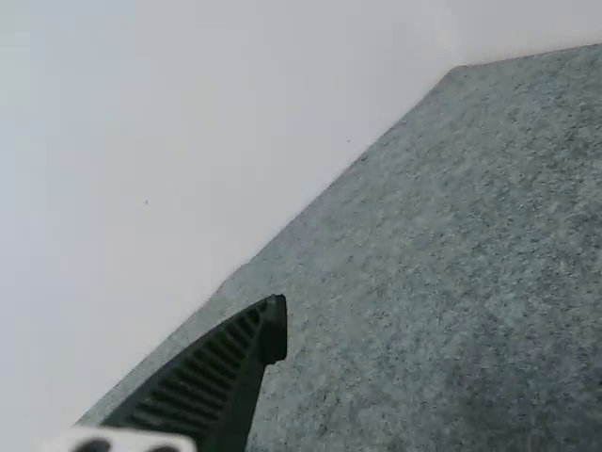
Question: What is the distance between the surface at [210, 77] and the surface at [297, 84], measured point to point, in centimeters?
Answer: About 9.1cm.

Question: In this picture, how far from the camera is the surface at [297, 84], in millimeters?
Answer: About 447mm.

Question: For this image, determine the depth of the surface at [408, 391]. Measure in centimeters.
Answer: About 23.4cm.

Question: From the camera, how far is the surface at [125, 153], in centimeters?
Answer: About 39.9cm.

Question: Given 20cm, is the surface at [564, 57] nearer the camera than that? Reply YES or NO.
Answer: NO.

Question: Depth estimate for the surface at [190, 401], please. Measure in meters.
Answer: About 0.086m.

